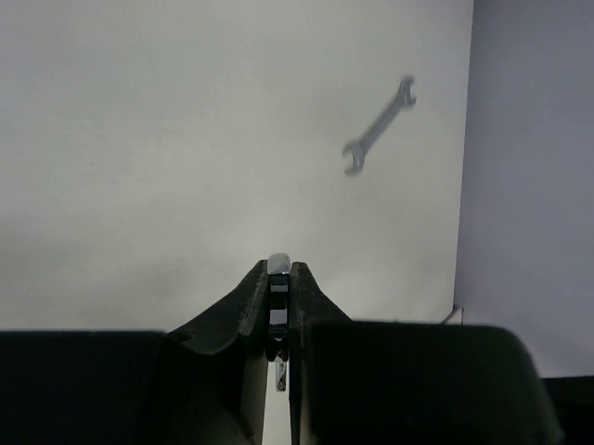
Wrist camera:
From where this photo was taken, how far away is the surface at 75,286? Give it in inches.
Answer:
Close to 7.8 in.
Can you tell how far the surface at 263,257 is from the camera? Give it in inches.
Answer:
Approximately 12.0 in.
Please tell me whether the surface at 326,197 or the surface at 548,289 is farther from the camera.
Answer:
My answer is the surface at 548,289.
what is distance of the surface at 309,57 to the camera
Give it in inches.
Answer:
That's 12.4 in.
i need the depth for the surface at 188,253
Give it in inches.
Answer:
Its depth is about 9.8 in.
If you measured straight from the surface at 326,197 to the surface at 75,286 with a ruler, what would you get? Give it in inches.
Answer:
~9.1 in
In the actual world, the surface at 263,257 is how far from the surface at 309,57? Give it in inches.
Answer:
Close to 7.0 in.
